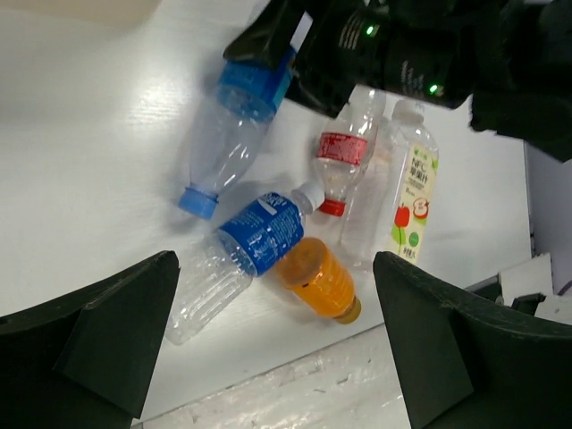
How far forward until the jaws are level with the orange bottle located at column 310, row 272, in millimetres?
96 millimetres.
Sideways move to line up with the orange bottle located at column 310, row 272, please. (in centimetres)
It comes to 2.8 centimetres to the right.
